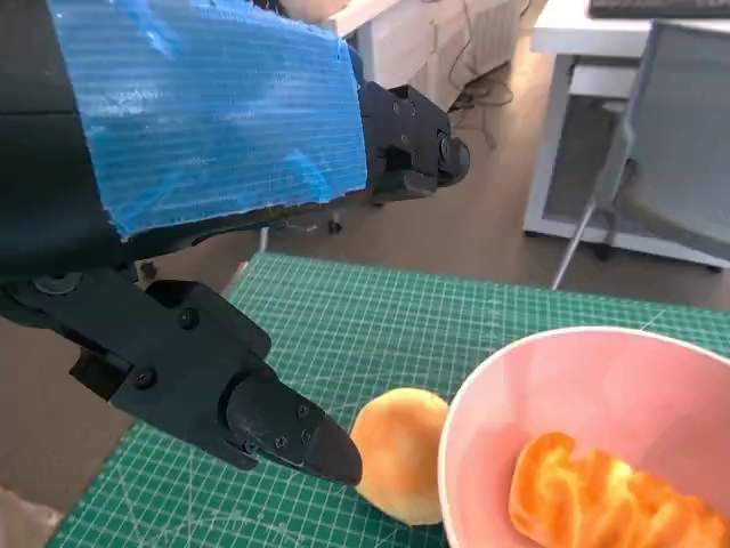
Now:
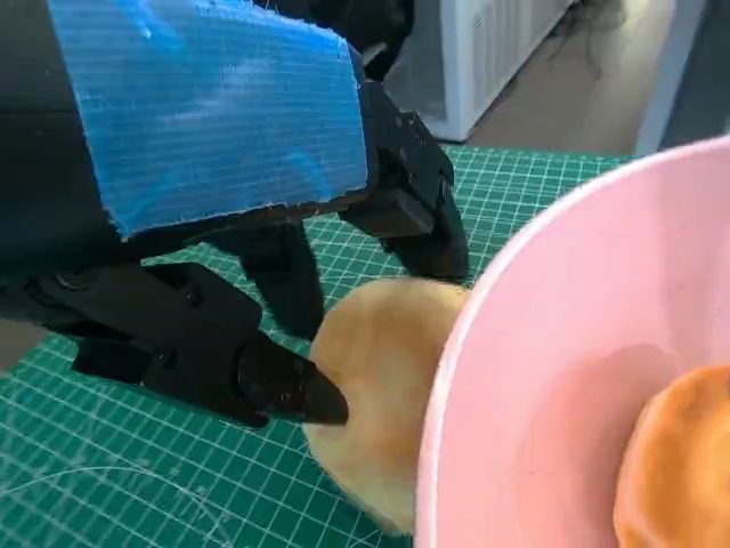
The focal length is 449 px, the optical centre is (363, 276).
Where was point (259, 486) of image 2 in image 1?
[318, 518]
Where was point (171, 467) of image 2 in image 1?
[257, 514]
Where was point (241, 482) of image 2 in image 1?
[306, 517]
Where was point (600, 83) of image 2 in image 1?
[495, 154]
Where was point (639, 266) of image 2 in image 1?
[513, 386]
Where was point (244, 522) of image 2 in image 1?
[313, 540]
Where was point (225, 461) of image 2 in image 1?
[292, 506]
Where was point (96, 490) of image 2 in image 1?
[209, 534]
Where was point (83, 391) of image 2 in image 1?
[176, 469]
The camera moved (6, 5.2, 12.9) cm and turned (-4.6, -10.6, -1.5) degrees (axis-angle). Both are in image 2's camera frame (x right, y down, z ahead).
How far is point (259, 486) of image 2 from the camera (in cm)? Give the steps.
Match in image 1: (318, 518)
Lens distortion: small
Without the rotation = (318, 518) rotated by (4.6, 10.6, 1.5) degrees = (396, 473)
Disparity in x = 396 - 259 = 137 px
Pixels from centre = 396 - 363 = 33 px
Depth = (focal length * move right - pixels from centre * move ahead) / disparity = (449 * 6 - 33 * 12.9) / 137 = (2694 - 425.7) / 137 = 2268.3 / 137 = 16.6 cm
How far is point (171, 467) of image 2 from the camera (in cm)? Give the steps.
Match in image 1: (257, 514)
Lens distortion: small
Without the rotation = (257, 514) rotated by (4.6, 10.6, 1.5) degrees = (339, 463)
Disparity in x = 339 - 171 = 168 px
Pixels from centre = 339 - 363 = -24 px
Depth = (focal length * move right - pixels from centre * move ahead) / disparity = (449 * 6 - (-24) * 12.9) / 168 = (2694 - (-309.6)) / 168 = 3003.6 / 168 = 17.9 cm
